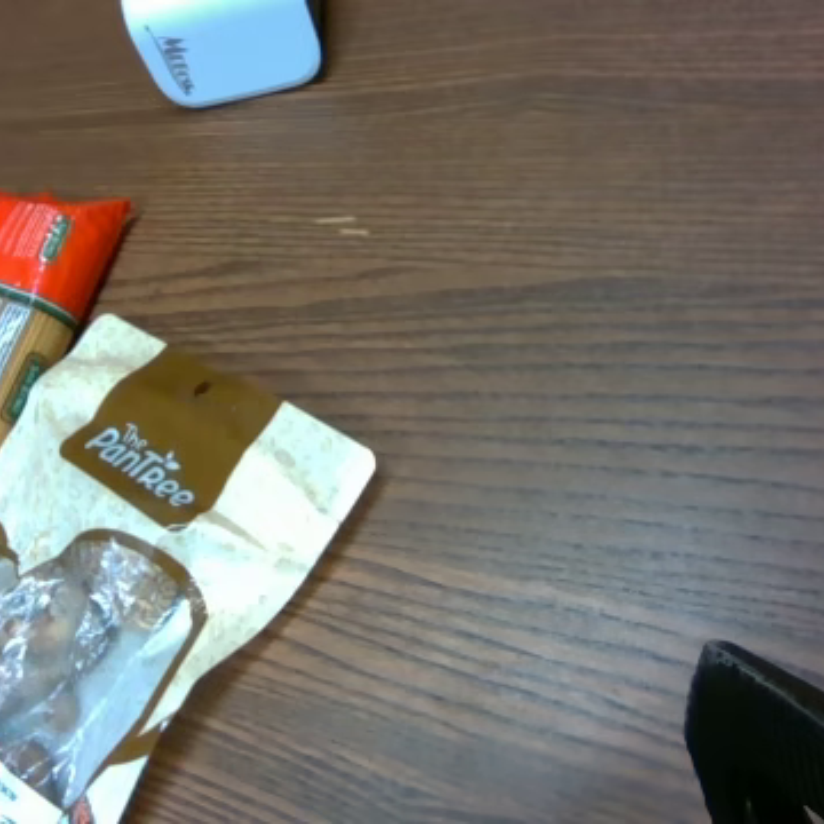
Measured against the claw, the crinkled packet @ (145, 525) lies left.
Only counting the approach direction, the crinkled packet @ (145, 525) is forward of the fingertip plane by 164mm.
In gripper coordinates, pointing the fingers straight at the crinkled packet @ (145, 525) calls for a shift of 69mm to the left and 85mm down.
